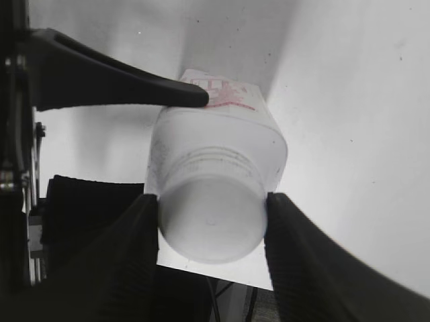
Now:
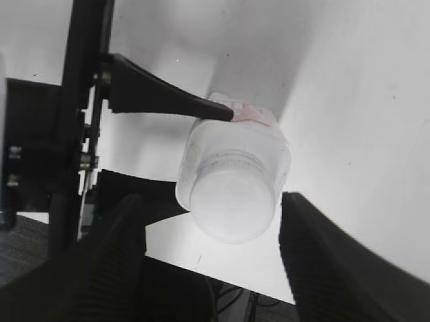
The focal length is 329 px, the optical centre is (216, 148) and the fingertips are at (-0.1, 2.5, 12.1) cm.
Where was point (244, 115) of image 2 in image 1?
[222, 97]
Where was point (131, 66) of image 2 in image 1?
[59, 46]
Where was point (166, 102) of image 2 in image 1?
[117, 89]
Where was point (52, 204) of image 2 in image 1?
out of view
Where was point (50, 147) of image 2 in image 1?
out of view
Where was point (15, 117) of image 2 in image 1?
out of view
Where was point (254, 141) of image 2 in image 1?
[235, 134]
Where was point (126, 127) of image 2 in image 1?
[87, 119]
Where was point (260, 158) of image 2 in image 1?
[245, 154]
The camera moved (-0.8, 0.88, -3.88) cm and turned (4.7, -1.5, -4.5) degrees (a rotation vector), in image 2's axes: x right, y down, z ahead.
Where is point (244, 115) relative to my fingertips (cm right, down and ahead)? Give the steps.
Match in image 1: (222, 97)
Lens distortion: small, but the shift is too small to rely on once the turn is undone
Depth by eye ≈ 19.6 cm
Right of the camera = (x - centre x) × depth / focal length = (244 - 216) × 19.6 / 329 = 1.7 cm
Down from the camera = (y - centre y) × depth / focal length = (115 - 148) × 19.6 / 329 = -2.0 cm
From the fingertips = (right, down, depth) - fingertips = (1.7, -2.0, 19.6) - (-0.1, 2.5, 12.1) = (1.8, -4.5, 7.5) cm
Is that point where the fingertips would close? no
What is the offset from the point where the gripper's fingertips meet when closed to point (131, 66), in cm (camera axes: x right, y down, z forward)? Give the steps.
Match in image 1: (59, 46)
Lens distortion: small
Without the rotation = (59, 46) rotated by (-4.7, 1.5, 4.5) degrees = (80, 65)
Parallax in x = 80 - 131 = -51 px
Pixels from centre = 80 - 216 = -136 px
Depth = (focal length × move right - pixels from centre × move ahead) / parallax = (329 × (-0.8) - (-136) × (-3.88)) / (-51) = (-263.2 - 527.68) / (-51) = -790.88 / (-51) = 15.5 cm
Right of the camera = (x - centre x) × depth / focal length = (131 - 216) × 15.5 / 329 = -4.0 cm
Down from the camera = (y - centre y) × depth / focal length = (66 - 148) × 15.5 / 329 = -3.9 cm
From the fingertips = (right, down, depth) - fingertips = (-4.0, -3.9, 15.5) - (-0.1, 2.5, 12.1) = (-3.9, -6.4, 3.4) cm
Is that point where the fingertips would close? no
